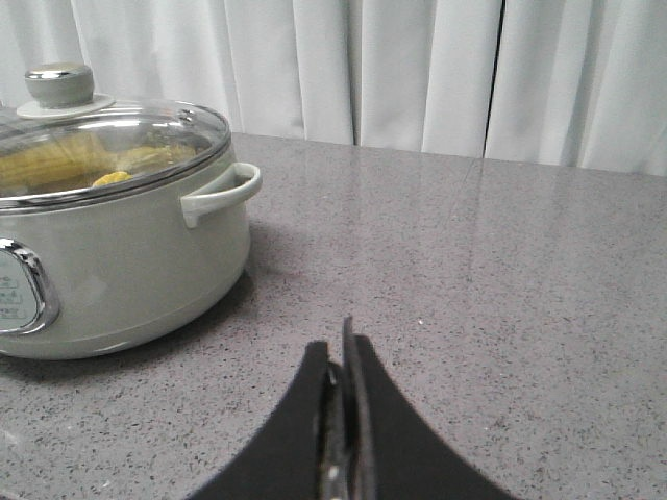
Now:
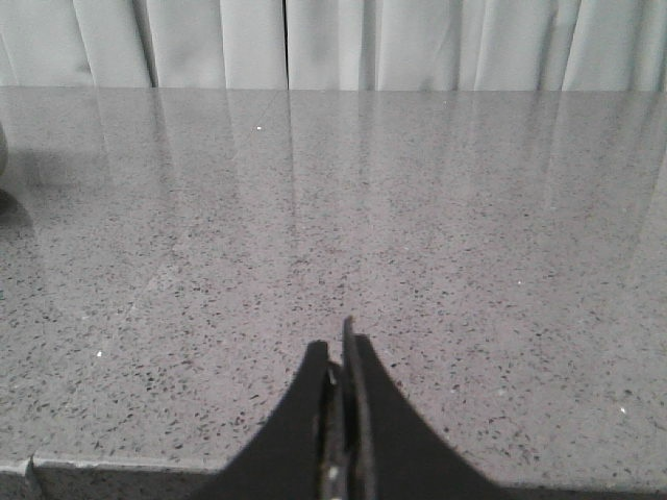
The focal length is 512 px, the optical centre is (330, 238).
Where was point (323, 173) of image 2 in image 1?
[520, 293]
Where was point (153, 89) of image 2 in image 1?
[355, 146]
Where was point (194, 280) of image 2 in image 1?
hidden
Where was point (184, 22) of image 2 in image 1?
[393, 89]
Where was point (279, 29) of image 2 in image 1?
[484, 102]
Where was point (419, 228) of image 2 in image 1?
[624, 399]
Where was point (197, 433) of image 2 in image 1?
out of view
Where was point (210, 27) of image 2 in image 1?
[415, 95]
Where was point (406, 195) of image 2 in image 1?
[611, 344]
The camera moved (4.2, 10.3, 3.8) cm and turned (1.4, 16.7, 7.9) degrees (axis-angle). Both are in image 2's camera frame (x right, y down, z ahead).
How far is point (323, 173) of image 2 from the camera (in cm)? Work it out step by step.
Match in image 1: (520, 293)
Lens distortion: small
Without the rotation = (520, 293) rotated by (-1.4, -16.7, -7.9) degrees = (370, 287)
Parallax in y = 287 − 173 = 114 px
Pixels from centre = 287 − 238 = 49 px
Depth = (focal length × move down − pixels from centre × move ahead) ÷ parallax = (512 × 10.3 − 49 × 3.8) ÷ 114 = (5273.6 − 186.2) ÷ 114 = 5087.4 ÷ 114 = 44.6 cm
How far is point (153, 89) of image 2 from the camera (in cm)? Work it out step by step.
Match in image 1: (355, 146)
Lens distortion: small
Without the rotation = (355, 146) rotated by (-1.4, -16.7, -7.9) degrees = (191, 164)
Parallax in y = 164 − 89 = 75 px
Pixels from centre = 164 − 238 = -74 px
Depth = (focal length × move down − pixels from centre × move ahead) ÷ parallax = (512 × 10.3 − (-74) × 3.8) ÷ 75 = (5273.6 − (-281.2)) ÷ 75 = 5554.8 ÷ 75 = 74.1 cm
